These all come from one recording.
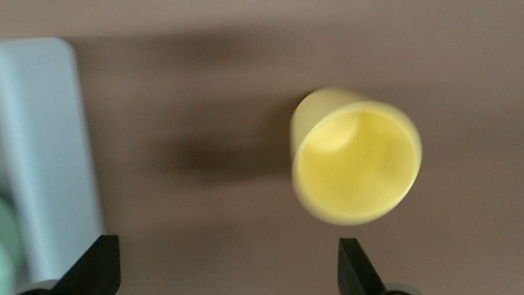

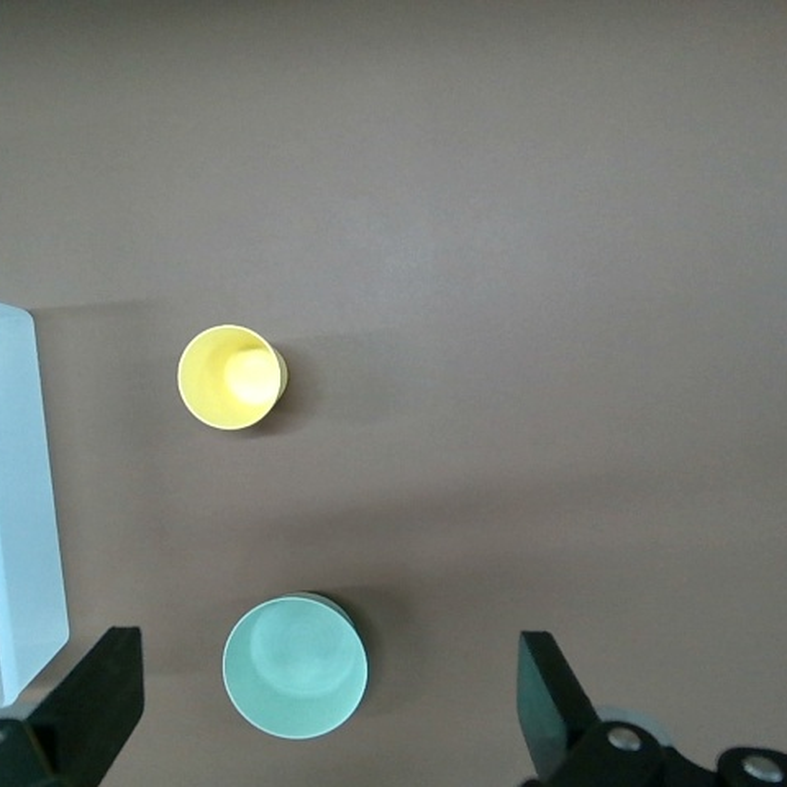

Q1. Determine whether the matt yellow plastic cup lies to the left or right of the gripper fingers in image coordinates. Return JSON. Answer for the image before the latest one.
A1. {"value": "right"}

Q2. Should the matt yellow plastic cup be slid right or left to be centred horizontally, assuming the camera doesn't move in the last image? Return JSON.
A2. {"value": "right"}

